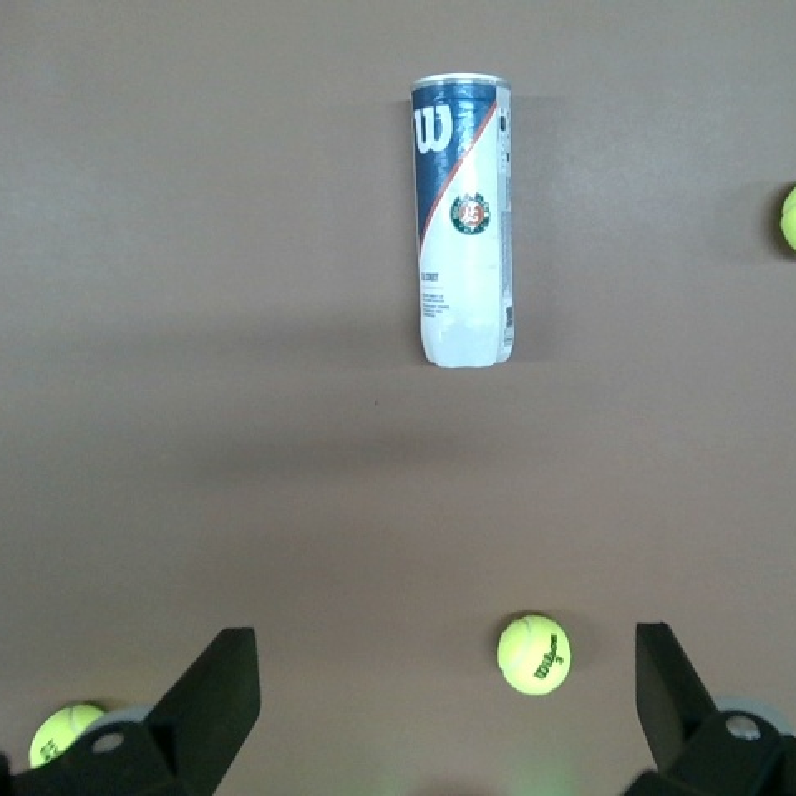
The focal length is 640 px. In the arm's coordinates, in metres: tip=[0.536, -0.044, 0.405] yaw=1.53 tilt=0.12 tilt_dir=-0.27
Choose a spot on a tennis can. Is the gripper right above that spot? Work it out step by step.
Tennis can: at (463, 224)
Going straight down, the gripper lands at: (485, 361)
Offset right in the image ≈ -0.013 m
Offset up in the image ≈ 0.113 m
Image right, in the arm's axes = (cos(yaw), sin(yaw)) = (cos(1.53), sin(1.53)) = (0.041, 0.999)
Image up, in the arm's axes = (-sin(yaw), cos(yaw)) = (-0.999, 0.041)
Move = offset right × image right + offset up × image up = -0.013 × (0.041, 0.999) + 0.113 × (-0.999, 0.041) = (-0.113, -0.008) m
New position = tip + move = (0.536, -0.044) + (-0.113, -0.008) = (0.423, -0.052) m
Distance to move = √((-0.113)² + (-0.008)²) = 0.113 m
Lined up (within 0.02 m)? 0.113 ≥ 0.02, so no
